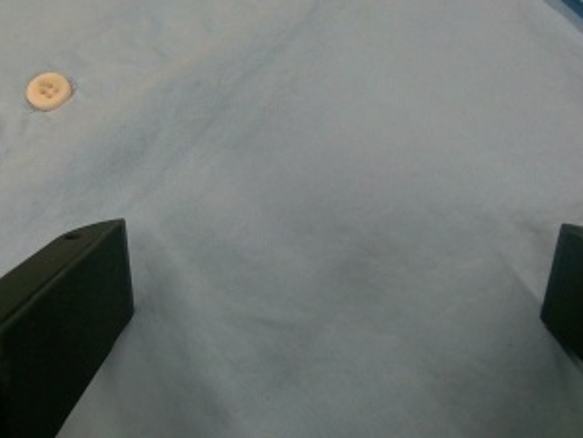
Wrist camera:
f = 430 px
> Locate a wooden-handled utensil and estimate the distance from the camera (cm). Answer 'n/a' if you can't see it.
n/a
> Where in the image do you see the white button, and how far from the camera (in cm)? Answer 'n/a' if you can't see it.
(48, 89), 12 cm
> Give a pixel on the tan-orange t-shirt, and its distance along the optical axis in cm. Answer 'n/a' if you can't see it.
n/a
